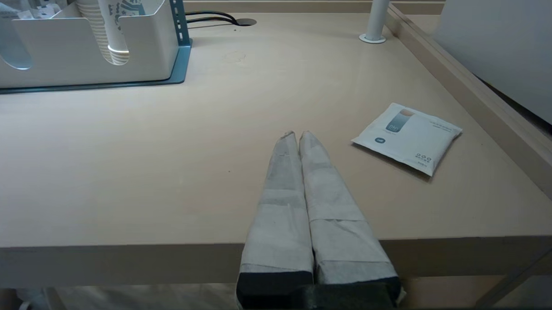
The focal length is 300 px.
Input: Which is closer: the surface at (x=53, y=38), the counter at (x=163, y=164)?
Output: counter at (x=163, y=164)
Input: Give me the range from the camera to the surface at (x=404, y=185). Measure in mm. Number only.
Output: 327
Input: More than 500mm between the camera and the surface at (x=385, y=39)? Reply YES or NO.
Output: YES
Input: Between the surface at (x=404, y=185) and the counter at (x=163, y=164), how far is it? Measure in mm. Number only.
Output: 273
